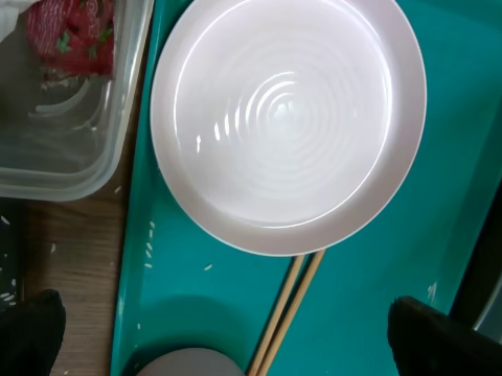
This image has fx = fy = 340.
Question: Aligning with the white plate seen at <288, 102>. Lateral correction? Vertical correction?
(A) right 40 mm, up 23 mm (B) right 40 mm, down 23 mm (C) left 40 mm, down 23 mm (D) left 40 mm, up 23 mm
Answer: (A)

